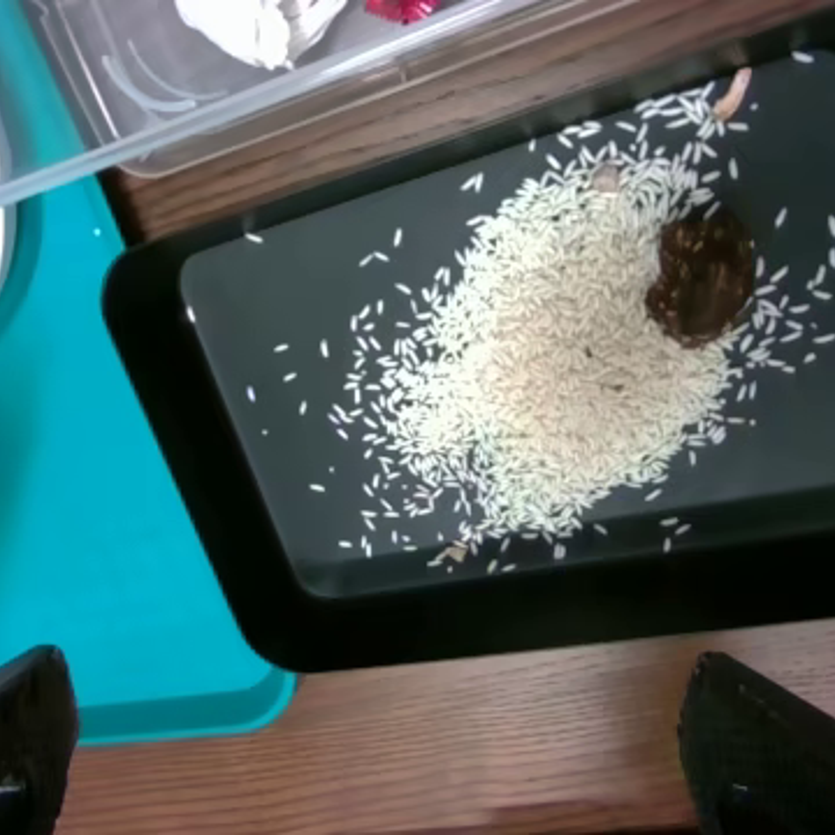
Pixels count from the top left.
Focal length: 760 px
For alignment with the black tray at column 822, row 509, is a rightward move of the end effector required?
yes
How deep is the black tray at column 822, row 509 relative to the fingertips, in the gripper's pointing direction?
~16.9 cm
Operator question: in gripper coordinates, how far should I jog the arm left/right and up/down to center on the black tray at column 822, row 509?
16.6 cm to the right, 7.7 cm down
